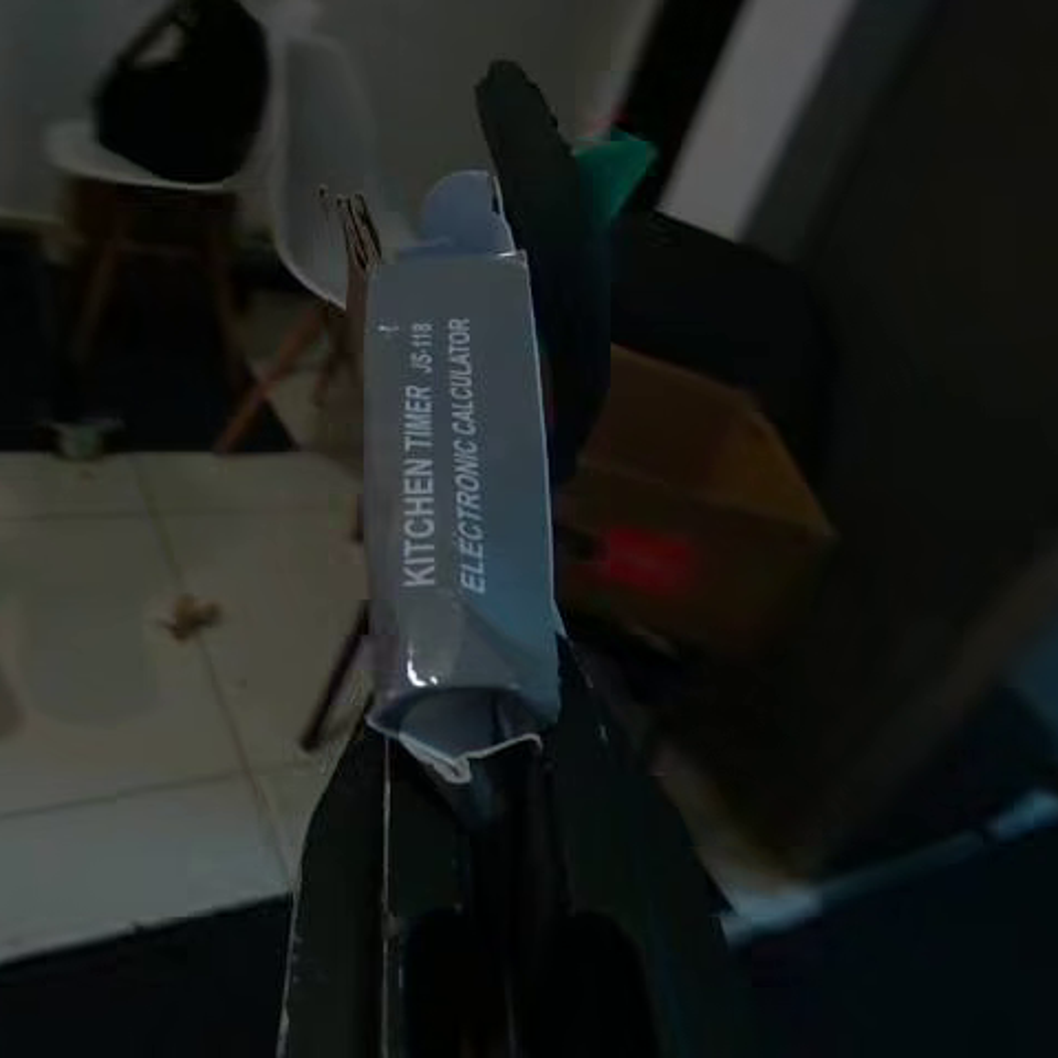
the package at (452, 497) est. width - 18 millimeters
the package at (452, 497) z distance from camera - 87 millimeters
